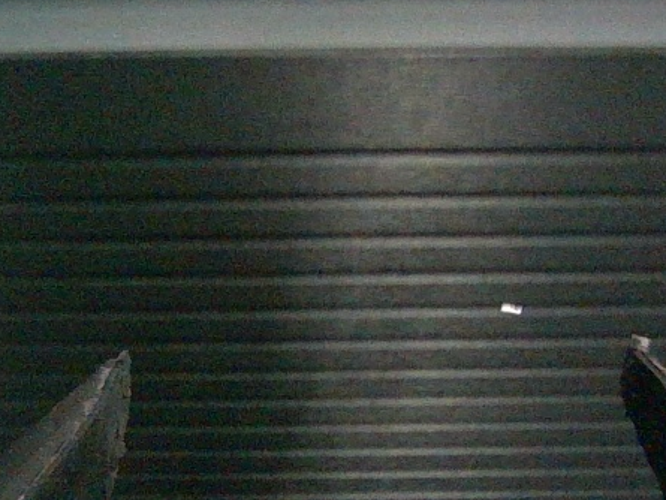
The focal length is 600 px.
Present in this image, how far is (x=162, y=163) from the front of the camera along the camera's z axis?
10.92 inches

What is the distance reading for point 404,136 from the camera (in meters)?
0.275

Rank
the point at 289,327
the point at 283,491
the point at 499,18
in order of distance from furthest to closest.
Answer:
the point at 283,491
the point at 289,327
the point at 499,18

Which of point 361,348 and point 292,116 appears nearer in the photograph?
point 292,116

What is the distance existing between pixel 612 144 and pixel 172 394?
0.844 ft

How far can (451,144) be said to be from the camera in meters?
0.277

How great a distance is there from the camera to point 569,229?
11.82 inches

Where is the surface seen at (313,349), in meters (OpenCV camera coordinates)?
(-0.011, 0.054, 0.327)

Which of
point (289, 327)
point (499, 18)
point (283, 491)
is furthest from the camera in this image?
point (283, 491)

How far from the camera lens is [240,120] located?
26.7 cm

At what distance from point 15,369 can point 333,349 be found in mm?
177

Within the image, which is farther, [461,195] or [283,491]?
[283,491]

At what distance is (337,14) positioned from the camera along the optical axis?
0.249 m

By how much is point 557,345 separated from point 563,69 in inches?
5.94

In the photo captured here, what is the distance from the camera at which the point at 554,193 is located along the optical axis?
0.955 feet

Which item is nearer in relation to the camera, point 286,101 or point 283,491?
point 286,101

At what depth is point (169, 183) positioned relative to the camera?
28.2cm

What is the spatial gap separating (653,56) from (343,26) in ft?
0.436

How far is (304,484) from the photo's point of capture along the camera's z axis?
394 millimetres

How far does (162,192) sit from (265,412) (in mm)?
144

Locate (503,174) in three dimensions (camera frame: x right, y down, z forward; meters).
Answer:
(0.080, -0.036, 0.286)

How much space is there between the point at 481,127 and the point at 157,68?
145 millimetres

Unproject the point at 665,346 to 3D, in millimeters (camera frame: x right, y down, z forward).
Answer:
(183, 53, 337)
